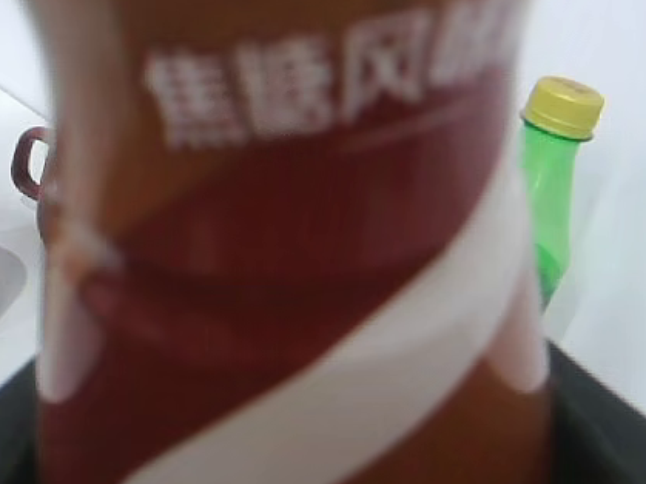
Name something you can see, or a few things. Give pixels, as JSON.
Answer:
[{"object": "bottle", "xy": [290, 259]}]

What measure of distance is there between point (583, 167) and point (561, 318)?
0.320 feet

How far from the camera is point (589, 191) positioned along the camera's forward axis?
0.43 metres

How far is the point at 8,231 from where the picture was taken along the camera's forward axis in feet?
1.57

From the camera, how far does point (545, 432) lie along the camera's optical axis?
0.290 ft

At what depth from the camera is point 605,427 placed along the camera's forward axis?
8.5cm

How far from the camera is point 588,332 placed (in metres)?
0.46

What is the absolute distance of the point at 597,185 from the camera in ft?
1.41

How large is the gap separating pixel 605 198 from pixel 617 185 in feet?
0.03

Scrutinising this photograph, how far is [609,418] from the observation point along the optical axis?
0.285ft

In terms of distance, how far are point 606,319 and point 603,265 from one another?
34mm

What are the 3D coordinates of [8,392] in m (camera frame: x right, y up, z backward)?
(-0.039, -0.019, -0.095)

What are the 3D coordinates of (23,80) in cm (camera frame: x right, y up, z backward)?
(-25.8, 13.9, -64.6)

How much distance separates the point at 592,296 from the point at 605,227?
45 mm

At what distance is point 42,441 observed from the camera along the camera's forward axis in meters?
0.08
